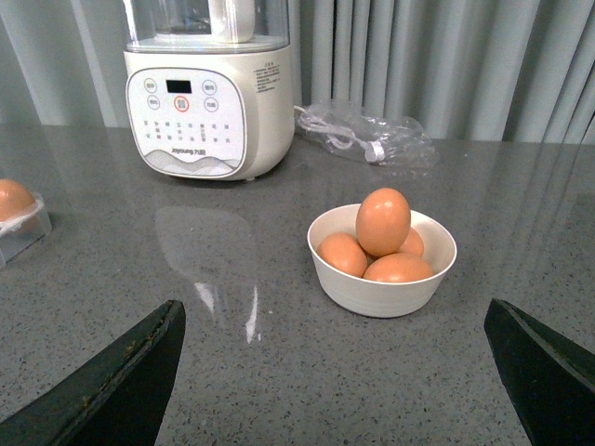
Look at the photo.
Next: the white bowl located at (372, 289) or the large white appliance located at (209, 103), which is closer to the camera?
That would be the white bowl.

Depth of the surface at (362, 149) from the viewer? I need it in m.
That's 0.581 metres.

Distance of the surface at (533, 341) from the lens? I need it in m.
I'd estimate 0.081 metres.

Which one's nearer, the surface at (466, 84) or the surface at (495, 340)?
The surface at (495, 340), by the look of it.

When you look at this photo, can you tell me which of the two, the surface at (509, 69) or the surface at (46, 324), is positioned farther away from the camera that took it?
That's the surface at (509, 69).

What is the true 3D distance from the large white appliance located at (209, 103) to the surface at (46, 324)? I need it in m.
roughly 0.273 metres

